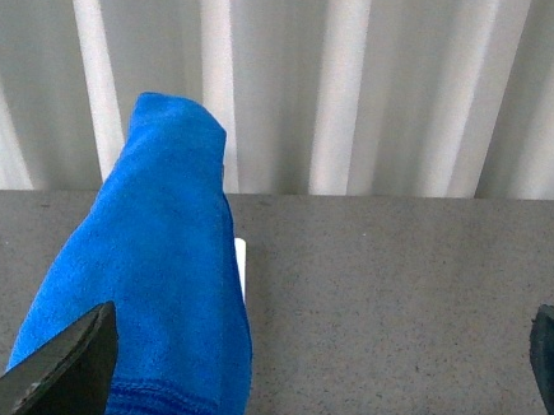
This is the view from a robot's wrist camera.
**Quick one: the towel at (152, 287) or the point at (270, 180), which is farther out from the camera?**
point at (270, 180)

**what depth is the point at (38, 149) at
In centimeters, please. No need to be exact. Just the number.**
68

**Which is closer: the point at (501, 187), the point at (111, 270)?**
point at (111, 270)

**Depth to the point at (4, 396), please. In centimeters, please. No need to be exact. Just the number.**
7

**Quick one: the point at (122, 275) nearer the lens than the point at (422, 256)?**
yes

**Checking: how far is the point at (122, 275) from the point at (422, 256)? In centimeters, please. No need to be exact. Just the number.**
41

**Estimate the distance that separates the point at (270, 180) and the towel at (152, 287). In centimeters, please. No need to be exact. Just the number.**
46

